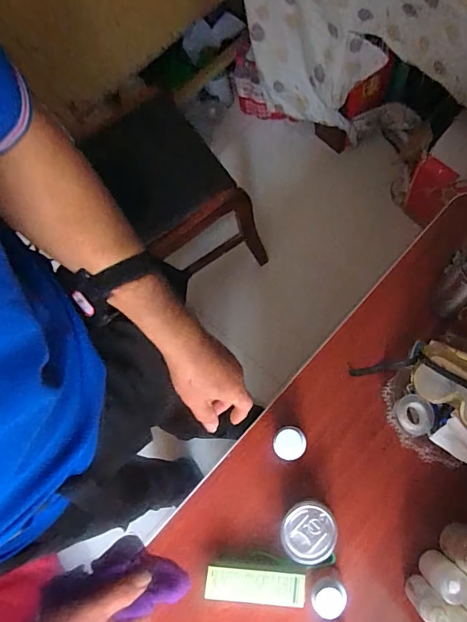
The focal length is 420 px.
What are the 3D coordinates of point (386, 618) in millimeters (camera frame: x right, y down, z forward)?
(245, 494, 583)

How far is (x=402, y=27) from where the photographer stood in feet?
3.939

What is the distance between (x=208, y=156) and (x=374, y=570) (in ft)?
3.536

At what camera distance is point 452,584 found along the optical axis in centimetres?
47.1

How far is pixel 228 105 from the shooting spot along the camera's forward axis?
5.953ft

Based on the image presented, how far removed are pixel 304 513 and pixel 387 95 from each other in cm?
148.9

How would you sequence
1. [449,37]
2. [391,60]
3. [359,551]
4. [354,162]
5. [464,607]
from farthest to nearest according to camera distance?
1. [354,162]
2. [391,60]
3. [449,37]
4. [359,551]
5. [464,607]

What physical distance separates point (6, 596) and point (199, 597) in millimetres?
769

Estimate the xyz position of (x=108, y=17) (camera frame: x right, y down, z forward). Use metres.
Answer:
(-0.336, -0.857, 1.471)

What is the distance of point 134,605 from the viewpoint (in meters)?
0.445

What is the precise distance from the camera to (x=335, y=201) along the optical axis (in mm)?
1747

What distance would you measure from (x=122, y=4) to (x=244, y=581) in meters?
1.590

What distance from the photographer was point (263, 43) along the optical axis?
4.976 feet

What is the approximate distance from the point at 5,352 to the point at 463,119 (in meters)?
1.370

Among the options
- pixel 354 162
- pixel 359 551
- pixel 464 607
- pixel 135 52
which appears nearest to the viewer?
pixel 464 607

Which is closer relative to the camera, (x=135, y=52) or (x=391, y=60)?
(x=391, y=60)

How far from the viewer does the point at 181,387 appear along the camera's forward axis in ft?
1.633

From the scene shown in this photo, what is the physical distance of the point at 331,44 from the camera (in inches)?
54.57

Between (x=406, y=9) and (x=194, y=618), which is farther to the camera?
(x=406, y=9)

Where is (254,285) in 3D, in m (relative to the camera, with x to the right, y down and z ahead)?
(0.115, -0.087, 1.761)

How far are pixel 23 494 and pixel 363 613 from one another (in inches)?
20.95

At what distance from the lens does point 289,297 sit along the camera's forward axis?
169.3 cm

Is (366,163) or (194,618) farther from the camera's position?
(366,163)
